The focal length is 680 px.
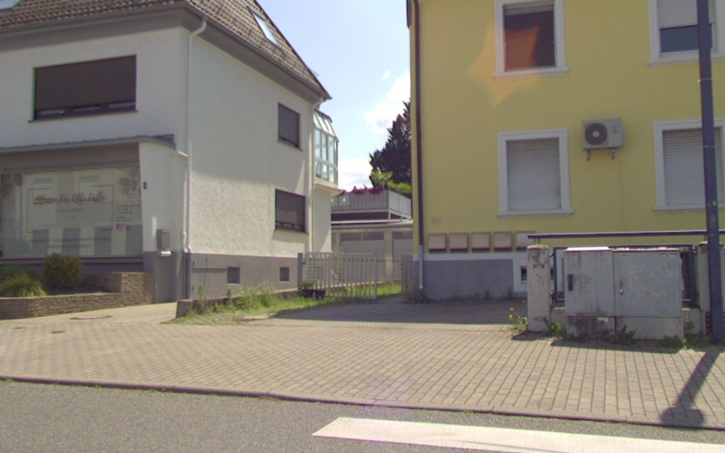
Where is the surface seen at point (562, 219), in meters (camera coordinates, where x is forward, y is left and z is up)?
(14.51, -4.29, 0.16)

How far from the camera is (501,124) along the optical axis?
1499 cm

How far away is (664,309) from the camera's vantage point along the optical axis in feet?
27.6

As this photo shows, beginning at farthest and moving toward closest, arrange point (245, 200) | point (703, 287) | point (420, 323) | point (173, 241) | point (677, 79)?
point (245, 200) → point (173, 241) → point (677, 79) → point (420, 323) → point (703, 287)

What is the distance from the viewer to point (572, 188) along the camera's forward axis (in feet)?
47.5

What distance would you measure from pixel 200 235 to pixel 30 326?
6.90 m

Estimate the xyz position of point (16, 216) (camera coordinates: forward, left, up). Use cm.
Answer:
(1819, 925, 26)

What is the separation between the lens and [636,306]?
28.0ft

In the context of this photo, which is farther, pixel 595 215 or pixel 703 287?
pixel 595 215

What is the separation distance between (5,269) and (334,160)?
13579 mm

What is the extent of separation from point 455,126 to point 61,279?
9.18m

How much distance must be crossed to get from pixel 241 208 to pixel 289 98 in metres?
5.43

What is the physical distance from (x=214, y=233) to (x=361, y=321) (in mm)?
8955

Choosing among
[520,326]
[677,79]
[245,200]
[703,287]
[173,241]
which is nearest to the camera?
[703,287]

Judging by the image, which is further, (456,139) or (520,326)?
(456,139)

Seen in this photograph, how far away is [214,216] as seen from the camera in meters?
19.1

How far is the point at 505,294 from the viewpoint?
48.3 ft

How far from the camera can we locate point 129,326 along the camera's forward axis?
1103cm

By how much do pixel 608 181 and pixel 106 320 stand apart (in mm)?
10388

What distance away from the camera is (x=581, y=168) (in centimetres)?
1448

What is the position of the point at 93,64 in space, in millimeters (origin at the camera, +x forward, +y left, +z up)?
(18567, 7382, 4338)

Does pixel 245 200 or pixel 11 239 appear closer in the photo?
pixel 11 239

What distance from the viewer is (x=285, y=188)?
77.3ft
